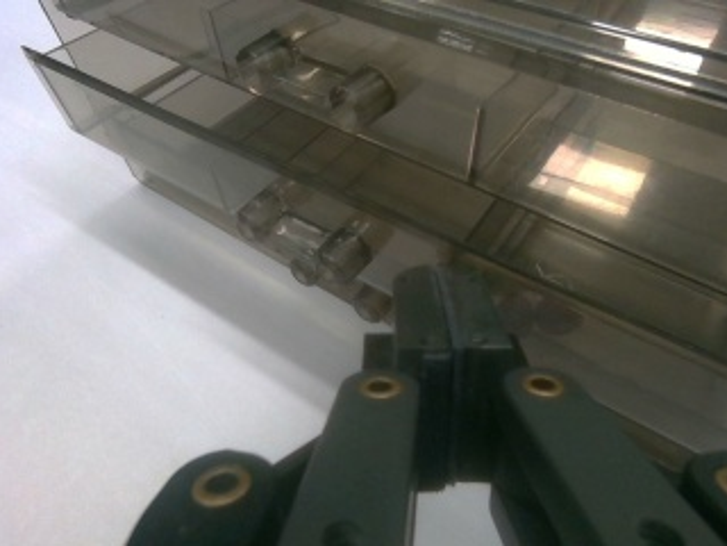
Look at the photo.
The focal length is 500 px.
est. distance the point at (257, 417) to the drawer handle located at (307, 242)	5.9 cm
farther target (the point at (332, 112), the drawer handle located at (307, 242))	the drawer handle located at (307, 242)
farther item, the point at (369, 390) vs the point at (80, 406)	the point at (80, 406)
